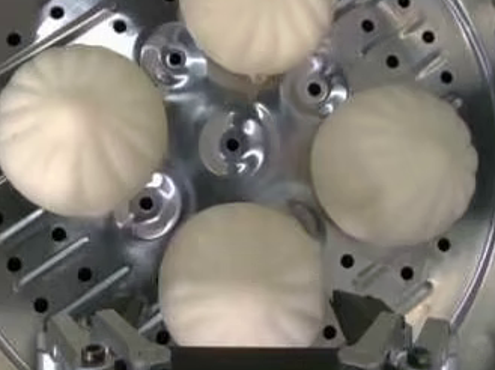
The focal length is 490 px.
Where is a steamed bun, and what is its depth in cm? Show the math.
Position in the image: (78, 133)
Endpoints: (17, 190), (140, 68)
Size in pixels = sqrt((140 - 17)^2 + (190 - 68)^2) = 173 px
Physical size: about 7.2 cm
Depth = focal length * physical size / size in pixels = 490 * 7.2 / 173 = 20.4 cm
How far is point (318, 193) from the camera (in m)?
0.236
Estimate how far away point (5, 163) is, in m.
0.202
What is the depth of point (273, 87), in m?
0.248
